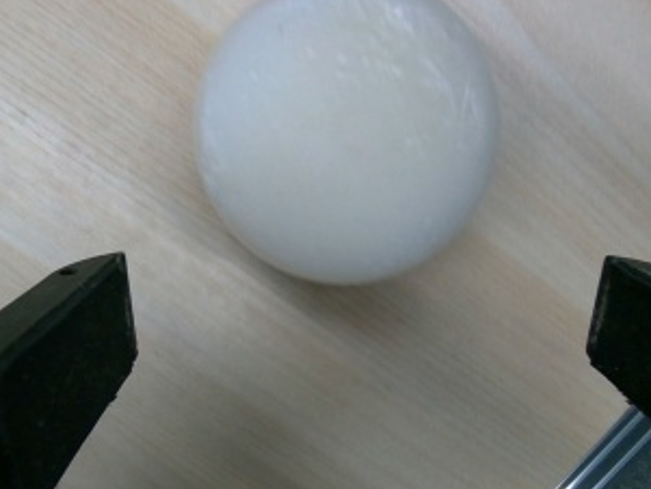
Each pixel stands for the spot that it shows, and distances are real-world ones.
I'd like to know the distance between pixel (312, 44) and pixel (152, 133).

5.8 cm.

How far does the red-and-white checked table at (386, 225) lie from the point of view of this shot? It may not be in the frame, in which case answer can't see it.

can't see it

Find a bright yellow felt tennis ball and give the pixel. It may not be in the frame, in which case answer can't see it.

can't see it

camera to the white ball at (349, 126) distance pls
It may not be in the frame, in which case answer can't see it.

9.2 cm.

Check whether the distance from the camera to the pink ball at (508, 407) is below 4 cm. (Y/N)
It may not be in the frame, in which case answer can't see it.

can't see it

